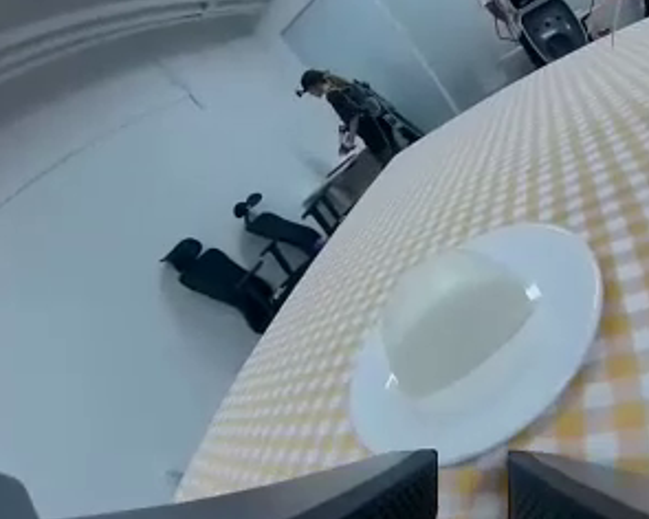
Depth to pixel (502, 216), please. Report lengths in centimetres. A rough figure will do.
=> 23
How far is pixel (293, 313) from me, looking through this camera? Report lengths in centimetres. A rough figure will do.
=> 47
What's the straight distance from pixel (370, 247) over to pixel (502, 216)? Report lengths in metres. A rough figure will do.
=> 0.21
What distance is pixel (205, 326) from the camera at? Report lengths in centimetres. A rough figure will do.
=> 233
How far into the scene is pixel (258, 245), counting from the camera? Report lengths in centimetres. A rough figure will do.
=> 281
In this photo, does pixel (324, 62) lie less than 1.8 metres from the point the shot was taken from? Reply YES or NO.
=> NO
